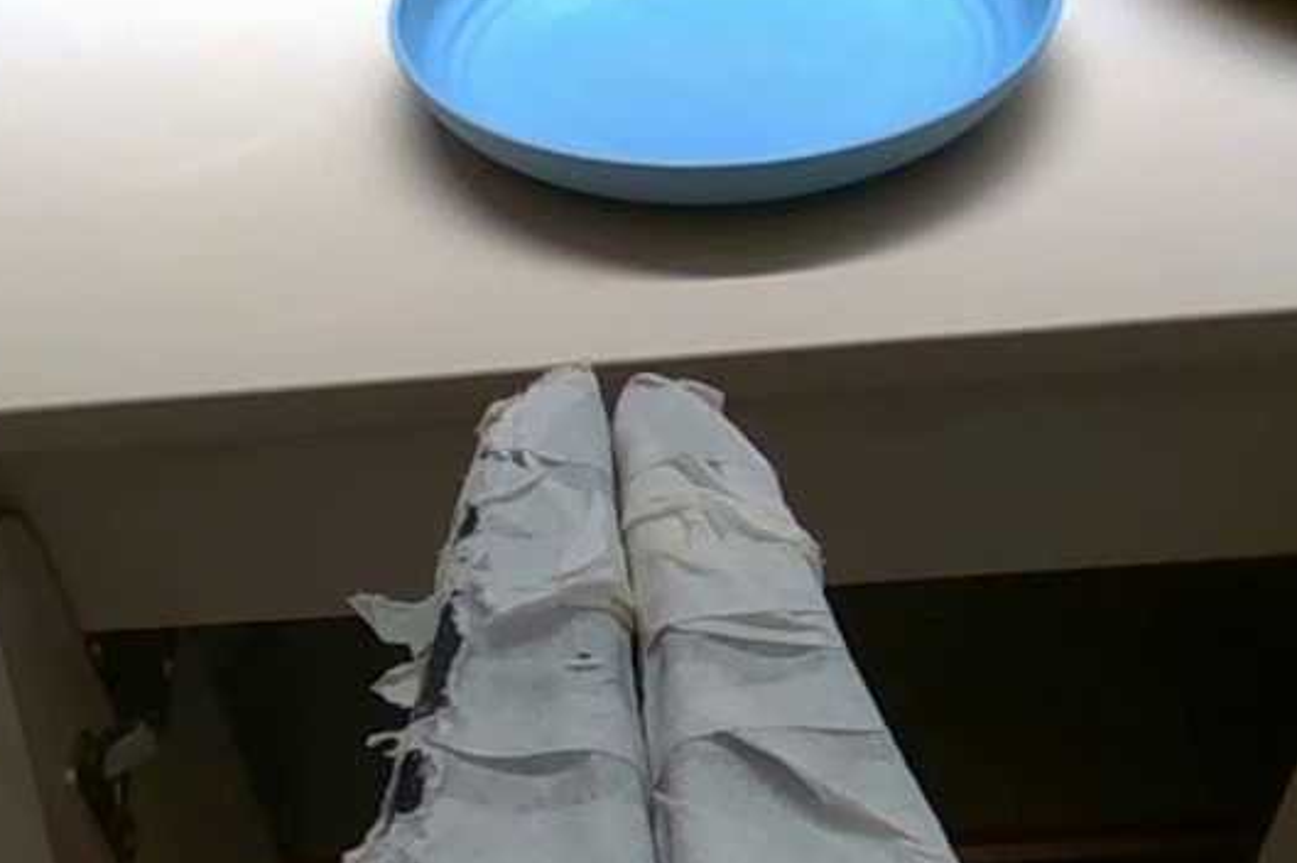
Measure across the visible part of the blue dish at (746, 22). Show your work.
Actual size ≈ 19.5 cm
Edge pixels: (393, 22), (1055, 22)
Size in pixels = 1055 - 393 = 662 px
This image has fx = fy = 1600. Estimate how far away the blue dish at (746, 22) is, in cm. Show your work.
Distance = focal length × actual size / size in pixels = 1600 × 19.5 / 662 = 47.1 cm
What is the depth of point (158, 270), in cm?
45.1
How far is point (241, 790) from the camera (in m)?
0.698
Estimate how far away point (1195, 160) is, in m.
0.430
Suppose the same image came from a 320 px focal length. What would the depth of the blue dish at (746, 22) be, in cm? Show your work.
Distance = focal length × actual size / size in pixels = 320 × 19.5 / 662 = 9.4 cm
